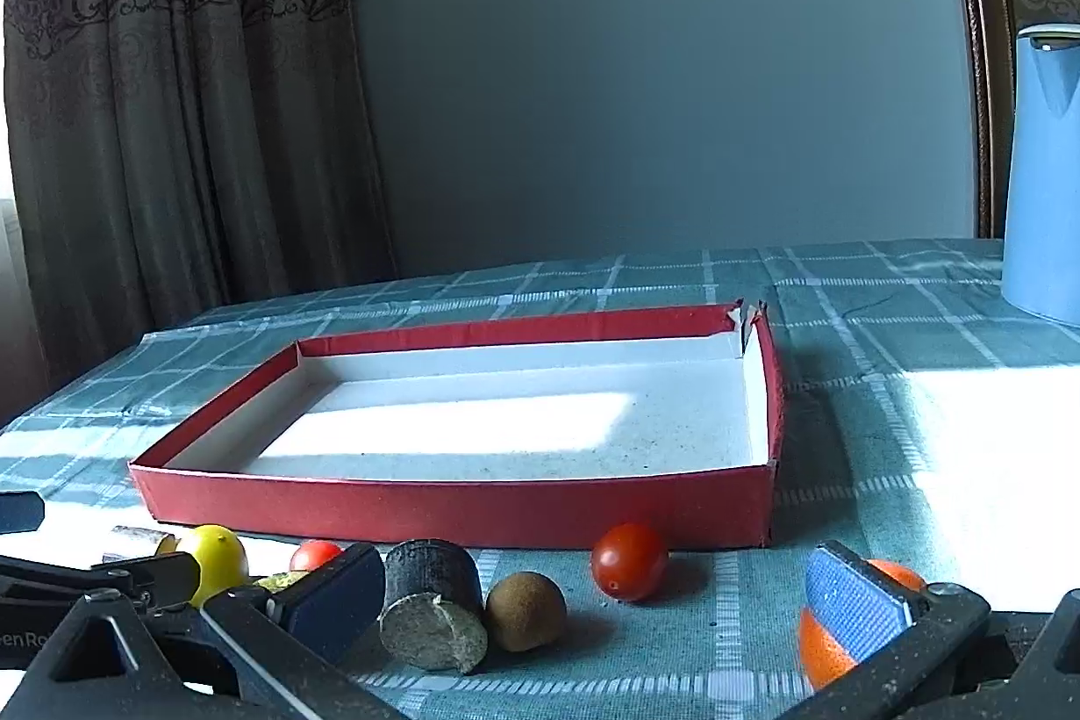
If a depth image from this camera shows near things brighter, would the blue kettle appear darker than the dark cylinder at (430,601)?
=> Yes.
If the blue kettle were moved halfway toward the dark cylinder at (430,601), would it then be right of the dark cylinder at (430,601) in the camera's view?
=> Yes.
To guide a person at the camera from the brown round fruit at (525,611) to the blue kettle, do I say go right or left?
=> Right.
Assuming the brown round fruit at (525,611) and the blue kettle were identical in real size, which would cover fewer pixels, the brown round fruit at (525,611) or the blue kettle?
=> The blue kettle.
